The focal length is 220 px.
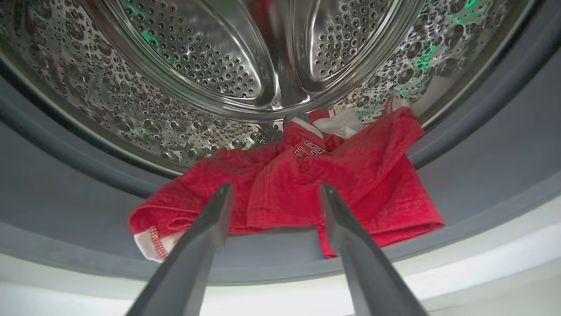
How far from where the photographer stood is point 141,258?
0.116 m

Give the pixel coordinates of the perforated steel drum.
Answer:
[197,56]

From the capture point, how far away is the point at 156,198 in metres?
0.136

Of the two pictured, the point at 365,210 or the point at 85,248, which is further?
the point at 365,210

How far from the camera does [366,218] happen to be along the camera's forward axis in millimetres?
148

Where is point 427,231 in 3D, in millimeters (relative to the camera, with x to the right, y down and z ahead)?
(85, 45, 123)

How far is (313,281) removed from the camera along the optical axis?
0.141 m

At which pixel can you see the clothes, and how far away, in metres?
(307, 184), 0.174 metres

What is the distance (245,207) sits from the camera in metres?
0.166

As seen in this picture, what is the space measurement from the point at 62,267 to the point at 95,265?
0.013 meters

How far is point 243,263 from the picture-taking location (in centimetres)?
13.8

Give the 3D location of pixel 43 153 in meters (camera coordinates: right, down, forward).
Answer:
(-0.124, -0.001, 0.107)

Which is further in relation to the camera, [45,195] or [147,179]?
[147,179]

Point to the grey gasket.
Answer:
(66, 175)

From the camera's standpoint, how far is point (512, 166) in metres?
0.103

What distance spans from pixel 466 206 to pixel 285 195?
110mm

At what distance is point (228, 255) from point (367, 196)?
0.349ft

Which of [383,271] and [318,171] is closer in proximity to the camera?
[383,271]

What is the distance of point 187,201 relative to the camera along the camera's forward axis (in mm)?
146

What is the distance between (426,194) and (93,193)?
7.80 inches
